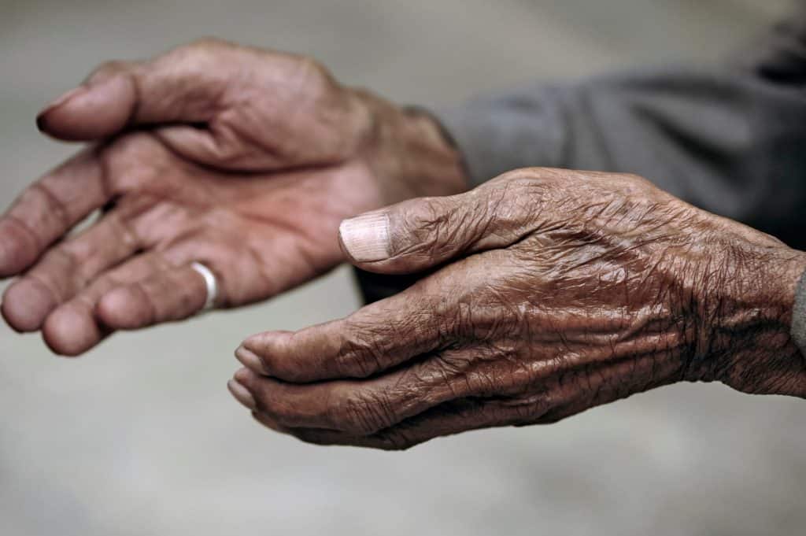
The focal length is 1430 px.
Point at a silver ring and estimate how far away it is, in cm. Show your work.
Position in the image: (208, 282)
Edges: (201, 263), (213, 306)
Size in the image = sqrt((213 - 201)^2 + (306 - 263)^2) = 45 px
Real size: about 1.9 cm
Distance = focal length * real size / size in the image = 1430 * 1.9 / 45 = 60.4 cm
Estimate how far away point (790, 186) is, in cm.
65.3
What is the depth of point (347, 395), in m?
0.508
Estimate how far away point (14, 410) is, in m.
0.783
